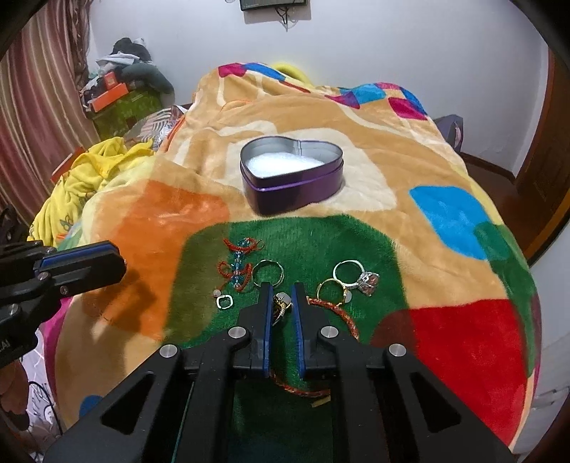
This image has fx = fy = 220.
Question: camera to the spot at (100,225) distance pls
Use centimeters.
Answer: 14.1 cm

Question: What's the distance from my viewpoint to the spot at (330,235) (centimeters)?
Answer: 15.6 cm

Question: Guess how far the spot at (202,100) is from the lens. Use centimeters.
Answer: 53.8 cm

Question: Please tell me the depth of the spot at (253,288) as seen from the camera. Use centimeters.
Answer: 13.7 cm

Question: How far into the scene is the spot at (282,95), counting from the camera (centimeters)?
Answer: 32.8 cm

